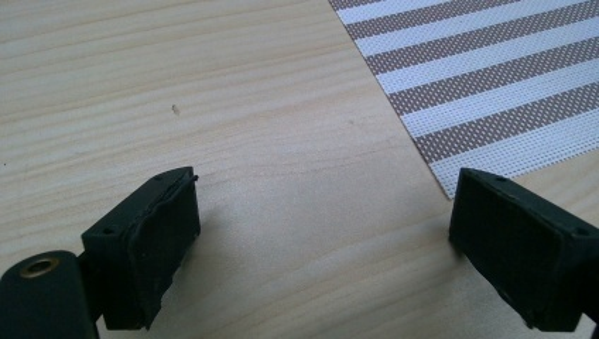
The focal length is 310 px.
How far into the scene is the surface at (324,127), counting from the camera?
12.0 centimeters
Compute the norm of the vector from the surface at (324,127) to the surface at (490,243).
6.8 centimeters
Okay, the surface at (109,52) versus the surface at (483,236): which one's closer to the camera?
the surface at (483,236)
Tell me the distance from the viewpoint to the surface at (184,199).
8.1 centimeters
